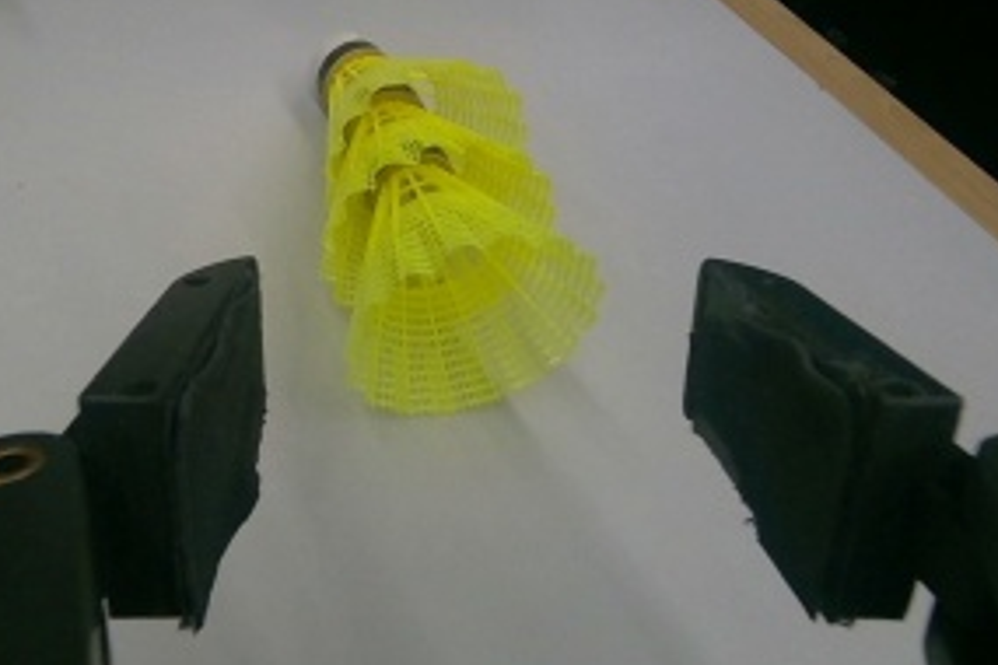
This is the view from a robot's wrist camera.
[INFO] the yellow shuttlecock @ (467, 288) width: 6.2 centimeters
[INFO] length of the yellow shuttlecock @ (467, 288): 10.1 centimeters
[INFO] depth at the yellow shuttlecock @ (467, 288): 20.9 centimeters
